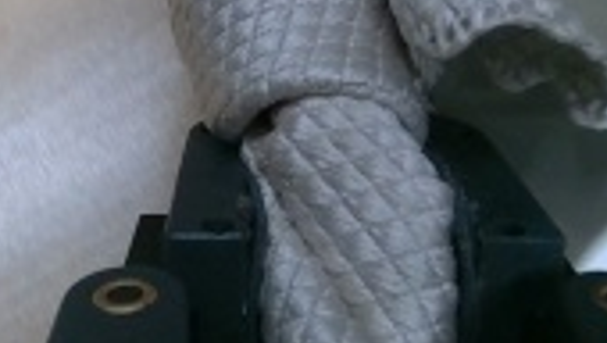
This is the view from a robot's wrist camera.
From where this photo was taken, how far away is the bunched beige waffle-weave cloth at (337, 62), in centimeters? No need to be exact. 9 cm
Determine whether the spot at pixel (191, 298) is positioned at a distance of less than 9.9 cm from the camera. yes
Camera-to-spot at pixel (151, 19) range, in centimeters? No need to be exact. 14 cm
Which object lies further away from the lens, the spot at pixel (55, 33) or the spot at pixel (298, 144)? the spot at pixel (55, 33)
what is distance of the spot at pixel (137, 116) to the camera
[centimeters] No need to be exact. 13 cm
In this picture, how far from the camera is the spot at pixel (380, 12), in centimeters? No need to be exact. 10 cm
Please tell me the depth of the spot at pixel (76, 101) as seen from the camera. [centimeters] No need to be exact. 13 cm
